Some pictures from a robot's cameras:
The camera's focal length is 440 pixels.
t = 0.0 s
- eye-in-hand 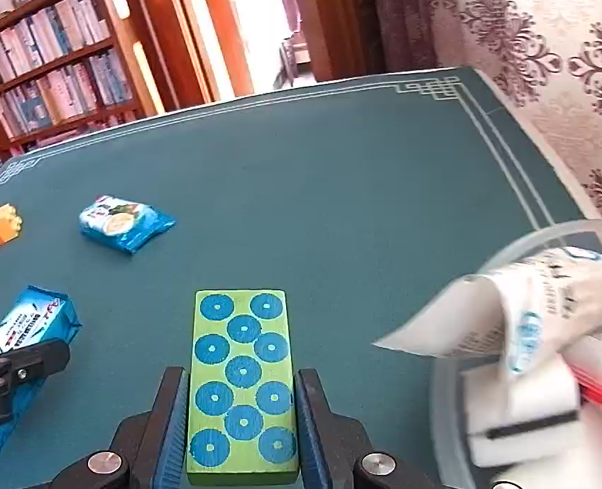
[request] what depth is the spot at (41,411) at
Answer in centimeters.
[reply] Maybe 23.1 centimetres.
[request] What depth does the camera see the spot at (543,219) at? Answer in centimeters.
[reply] The depth is 28.6 centimetres.
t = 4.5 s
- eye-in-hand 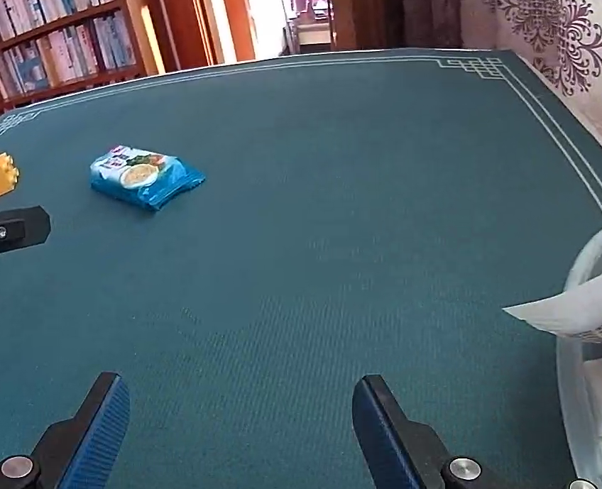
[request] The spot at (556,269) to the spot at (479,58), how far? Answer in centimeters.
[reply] Straight line: 36.2 centimetres.
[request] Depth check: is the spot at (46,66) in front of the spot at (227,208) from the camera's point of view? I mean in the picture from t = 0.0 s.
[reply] no
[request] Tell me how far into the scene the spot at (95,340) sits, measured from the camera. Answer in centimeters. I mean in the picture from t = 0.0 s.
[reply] Roughly 27.5 centimetres.
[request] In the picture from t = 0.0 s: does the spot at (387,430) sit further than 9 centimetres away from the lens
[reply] yes
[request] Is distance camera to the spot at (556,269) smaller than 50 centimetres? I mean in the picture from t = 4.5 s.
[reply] yes
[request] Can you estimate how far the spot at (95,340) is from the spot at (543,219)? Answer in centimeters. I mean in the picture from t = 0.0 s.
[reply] Approximately 33.2 centimetres.
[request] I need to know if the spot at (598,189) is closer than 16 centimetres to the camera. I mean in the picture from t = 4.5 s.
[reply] no
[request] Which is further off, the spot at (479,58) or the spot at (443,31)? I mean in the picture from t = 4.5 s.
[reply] Farther: the spot at (443,31)
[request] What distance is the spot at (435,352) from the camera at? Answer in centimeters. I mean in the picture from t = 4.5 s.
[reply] Approximately 18.9 centimetres.
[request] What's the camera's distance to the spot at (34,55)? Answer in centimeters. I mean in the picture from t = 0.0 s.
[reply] About 137.2 centimetres.
